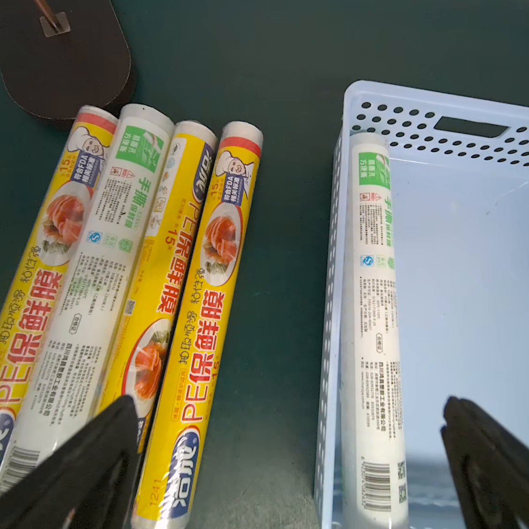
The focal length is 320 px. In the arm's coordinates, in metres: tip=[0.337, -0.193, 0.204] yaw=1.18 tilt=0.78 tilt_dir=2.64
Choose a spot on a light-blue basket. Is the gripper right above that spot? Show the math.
Light-blue basket: at (478, 106)
Spot straight below the gripper: (273, 371)
Gap right in the picture: about 0.167 m
Gap up in the picture: about 0.202 m
Picture right, in the arm's axes = (cos(yaw), sin(yaw)) = (cos(1.18), sin(1.18)) = (0.381, 0.925)
Picture up, in the arm's axes = (-sin(yaw), cos(yaw)) = (-0.925, 0.381)
Move = gap right * picture right + gap up * picture up = 0.167 * (0.381, 0.925) + 0.202 * (-0.925, 0.381) = (-0.123, 0.231) m
Goal = tip + move = (0.337, -0.193) + (-0.123, 0.231) = (0.214, 0.038) m
Length of the move = sqrt((-0.123)^2 + 0.231^2) = 0.262 m
Lined up (within 0.02 m)? 0.262 >= 0.02, so no
